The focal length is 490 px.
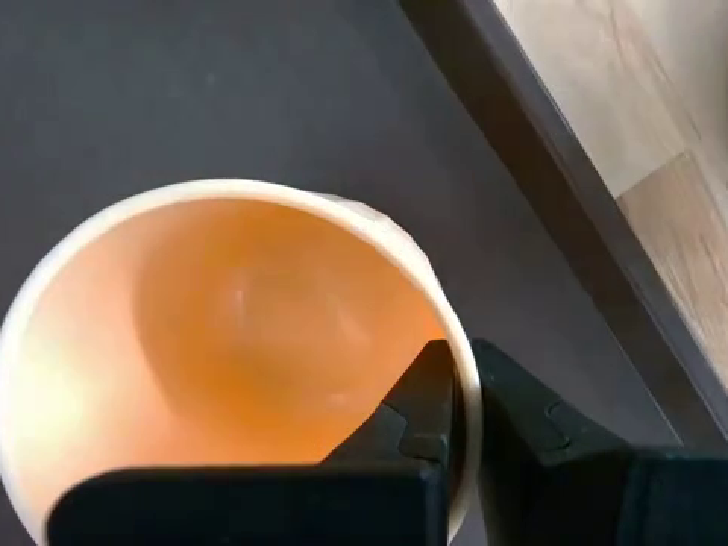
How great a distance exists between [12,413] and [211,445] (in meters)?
0.048

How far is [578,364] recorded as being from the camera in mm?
194

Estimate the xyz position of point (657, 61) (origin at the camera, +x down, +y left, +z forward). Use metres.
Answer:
(-0.080, -0.111, 0.176)

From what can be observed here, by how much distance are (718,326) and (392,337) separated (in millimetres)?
149

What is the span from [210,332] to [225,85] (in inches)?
3.55

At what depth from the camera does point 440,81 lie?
0.176m

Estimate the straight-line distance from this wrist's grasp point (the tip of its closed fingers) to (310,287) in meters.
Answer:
0.055

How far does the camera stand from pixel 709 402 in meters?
0.173

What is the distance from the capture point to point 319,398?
5.80 inches

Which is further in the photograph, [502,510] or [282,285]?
[282,285]

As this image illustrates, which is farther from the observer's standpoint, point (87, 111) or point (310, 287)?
point (87, 111)

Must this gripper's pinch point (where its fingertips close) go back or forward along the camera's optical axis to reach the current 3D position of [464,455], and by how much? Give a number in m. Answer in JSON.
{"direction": "back", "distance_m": 0.026}

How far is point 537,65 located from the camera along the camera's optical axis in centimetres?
17.7

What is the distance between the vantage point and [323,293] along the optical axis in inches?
5.79

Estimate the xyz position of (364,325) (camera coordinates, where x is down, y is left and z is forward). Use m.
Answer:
(0.015, -0.001, 0.146)

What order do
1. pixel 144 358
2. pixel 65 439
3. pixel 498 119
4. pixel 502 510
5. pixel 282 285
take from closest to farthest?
pixel 502 510, pixel 65 439, pixel 144 358, pixel 282 285, pixel 498 119

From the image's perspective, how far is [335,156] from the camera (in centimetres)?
18.0

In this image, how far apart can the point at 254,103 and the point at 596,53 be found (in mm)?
127

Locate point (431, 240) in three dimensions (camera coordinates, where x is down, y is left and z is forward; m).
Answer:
(-0.012, -0.026, 0.185)

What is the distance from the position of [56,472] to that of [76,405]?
0.043 ft

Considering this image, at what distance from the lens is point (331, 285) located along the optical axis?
14.6cm

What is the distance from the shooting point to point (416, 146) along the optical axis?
18.0 centimetres

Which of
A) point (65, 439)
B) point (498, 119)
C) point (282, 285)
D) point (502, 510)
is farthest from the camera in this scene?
point (498, 119)

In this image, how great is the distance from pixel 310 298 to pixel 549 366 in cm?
10.7

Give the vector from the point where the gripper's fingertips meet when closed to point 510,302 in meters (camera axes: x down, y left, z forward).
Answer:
(-0.007, -0.037, 0.082)

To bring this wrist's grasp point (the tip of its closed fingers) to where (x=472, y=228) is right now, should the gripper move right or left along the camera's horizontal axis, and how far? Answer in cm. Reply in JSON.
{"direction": "right", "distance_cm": 2.1}

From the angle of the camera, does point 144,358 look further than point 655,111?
No
